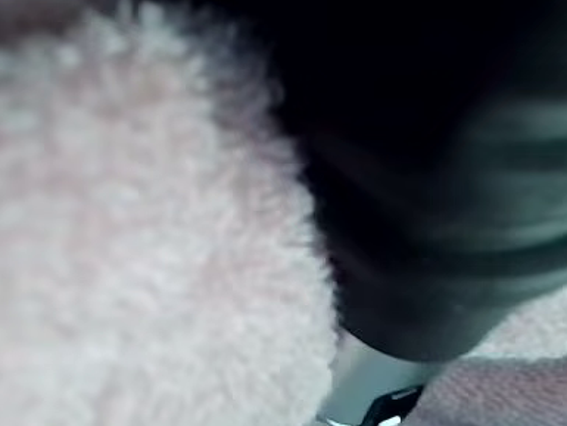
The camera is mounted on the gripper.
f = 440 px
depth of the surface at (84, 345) Roughly 5.7 cm.
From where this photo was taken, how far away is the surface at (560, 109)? Roughly 6.2 cm.
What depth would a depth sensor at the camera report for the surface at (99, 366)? Roughly 5.9 cm.
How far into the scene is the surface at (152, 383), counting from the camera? Roughly 6.5 cm.
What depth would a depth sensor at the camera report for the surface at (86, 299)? Roughly 5.7 cm.
